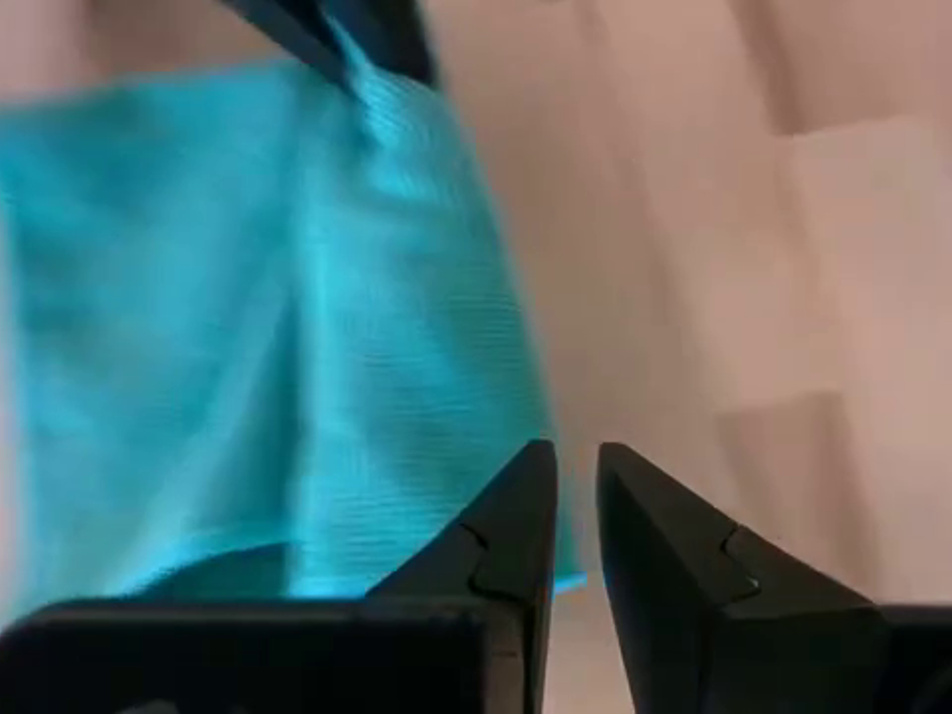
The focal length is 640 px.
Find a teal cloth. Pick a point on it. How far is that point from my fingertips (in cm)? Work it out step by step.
Where the fingertips would meet: at (587, 474), depth ≈ 11.0 cm
Teal cloth: at (270, 359), depth ≈ 14.6 cm
Forward = object depth − fingertip depth = 14.6 − 11.0 = 3.6 cm
Right of the fingertips ≈ -6.9 cm
Down from the fingertips ≈ -2.0 cm
Straight-line distance = √(forward² + right² + down²) = √(3.6² + (-6.9)² + (-2.0)²) = 8.0 cm
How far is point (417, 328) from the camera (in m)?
0.142
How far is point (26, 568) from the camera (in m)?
0.136
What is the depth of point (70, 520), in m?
0.138
